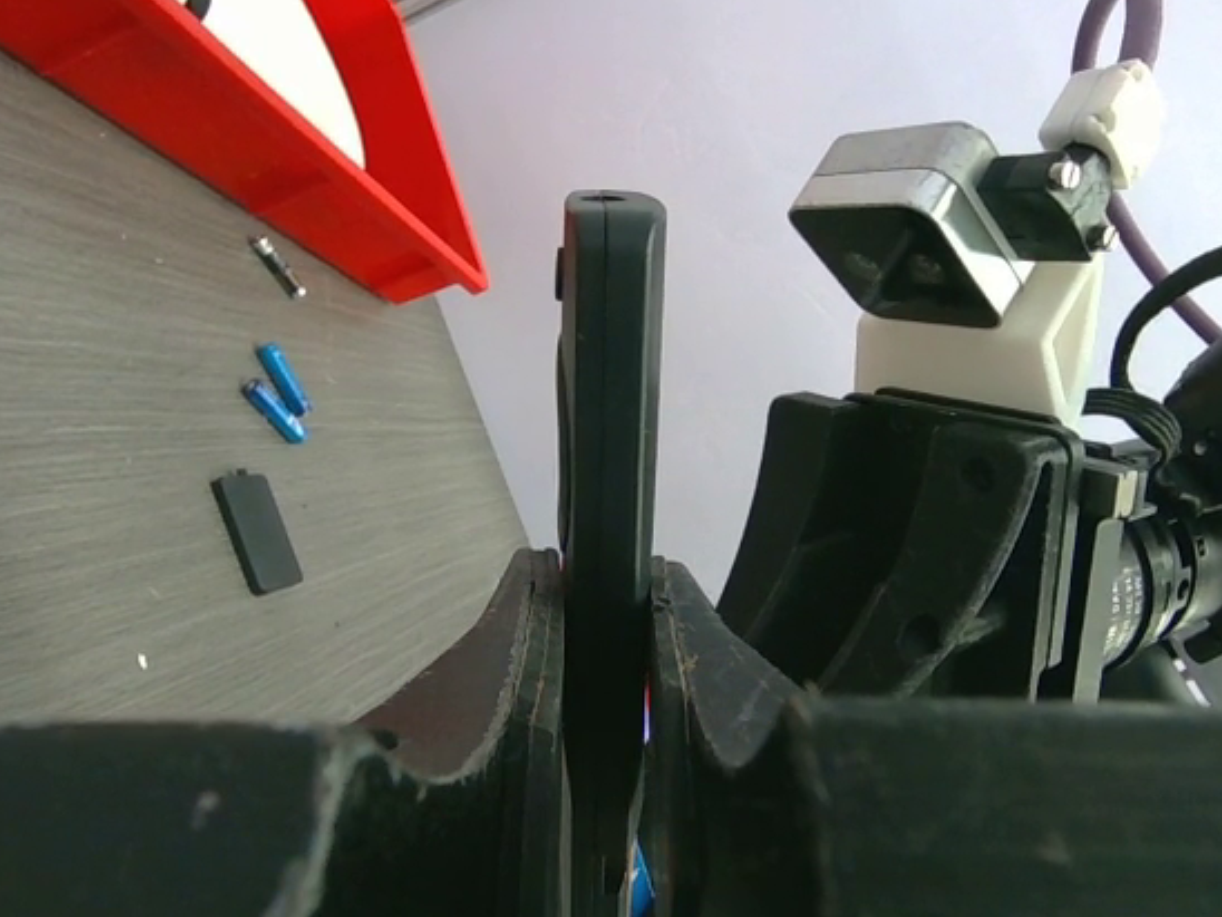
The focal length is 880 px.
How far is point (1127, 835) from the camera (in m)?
0.03
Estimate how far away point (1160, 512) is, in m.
0.22
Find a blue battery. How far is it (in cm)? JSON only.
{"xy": [255, 389], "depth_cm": 44.6}
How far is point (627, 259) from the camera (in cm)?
10.6
